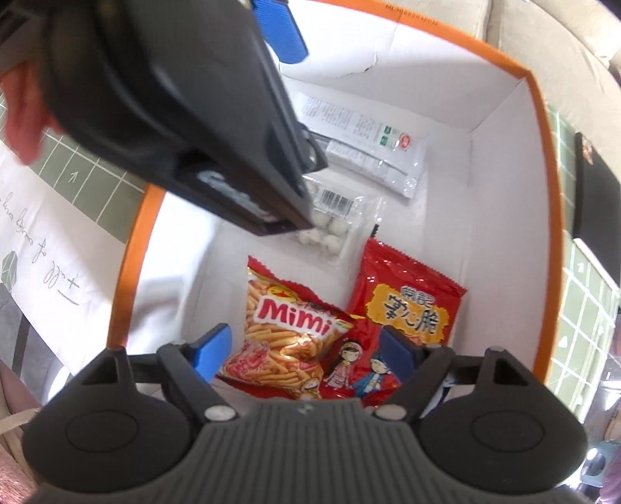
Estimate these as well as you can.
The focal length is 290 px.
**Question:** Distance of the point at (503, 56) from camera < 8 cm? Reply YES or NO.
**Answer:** NO.

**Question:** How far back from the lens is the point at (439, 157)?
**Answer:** 24.2 cm.

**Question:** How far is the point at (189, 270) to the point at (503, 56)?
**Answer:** 28.3 cm.

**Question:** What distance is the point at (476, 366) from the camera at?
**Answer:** 7.6 cm.

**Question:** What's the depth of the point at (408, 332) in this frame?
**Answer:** 19.2 cm.

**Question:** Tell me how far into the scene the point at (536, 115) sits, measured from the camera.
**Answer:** 14.0 cm.

